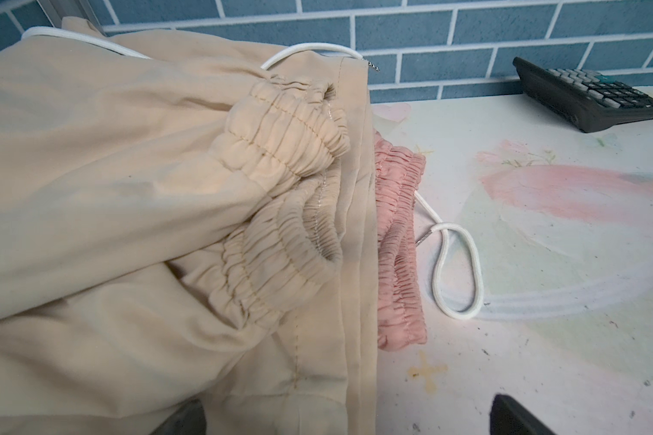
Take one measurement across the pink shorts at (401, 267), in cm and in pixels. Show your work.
Physical size ≈ 13.2 cm
Opposite edges: (400, 147), (402, 348)
Size in pixels = sqrt((402 - 400)^2 + (348 - 147)^2) = 201 px
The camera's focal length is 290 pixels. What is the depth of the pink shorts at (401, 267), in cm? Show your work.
Depth = focal length * physical size / size in pixels = 290 * 13.2 / 201 = 19.0 cm
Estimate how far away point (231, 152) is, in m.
0.121
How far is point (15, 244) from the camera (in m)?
0.096
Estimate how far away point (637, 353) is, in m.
0.177
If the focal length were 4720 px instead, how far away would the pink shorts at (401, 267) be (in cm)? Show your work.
Depth = focal length * physical size / size in pixels = 4720 * 13.2 / 201 = 310.0 cm
